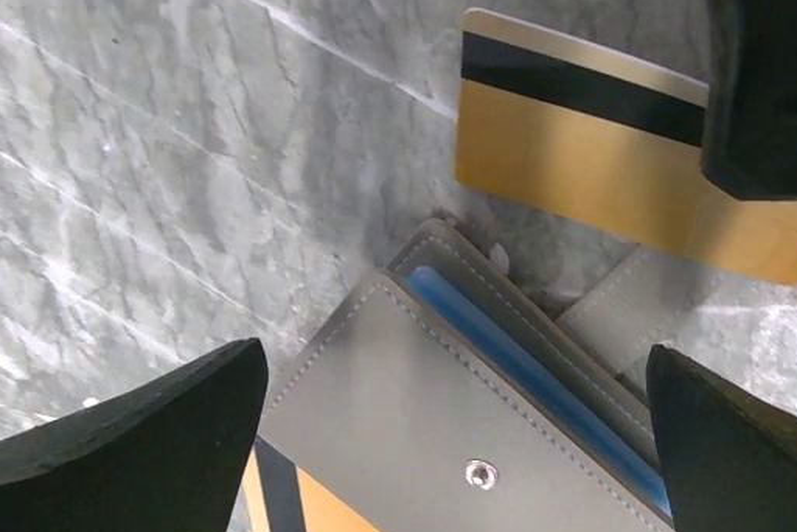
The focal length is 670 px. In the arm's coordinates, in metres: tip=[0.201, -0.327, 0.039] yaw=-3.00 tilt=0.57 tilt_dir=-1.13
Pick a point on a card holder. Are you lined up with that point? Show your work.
Card holder: pixel (395, 411)
Going straight down, the gripper lands at: (462, 336)
Gap right in the image ≈ -0.017 m
Gap up in the image ≈ -0.023 m
Image right, in the arm's axes = (cos(yaw), sin(yaw)) = (cos(-3.00), sin(-3.00)) = (-0.990, -0.141)
Image up, in the arm's axes = (-sin(yaw), cos(yaw)) = (0.141, -0.990)
Move = gap right · image right + gap up · image up = -0.017 · (-0.990, -0.141) + (-0.023) · (0.141, -0.990) = (0.014, 0.025) m
Target = tip + move = (0.201, -0.327) + (0.014, 0.025) = (0.215, -0.302) m
Distance to move = √(0.014² + 0.025²) = 0.029 m
Lined up (within 0.02 m)? 0.029 ≥ 0.02, so no
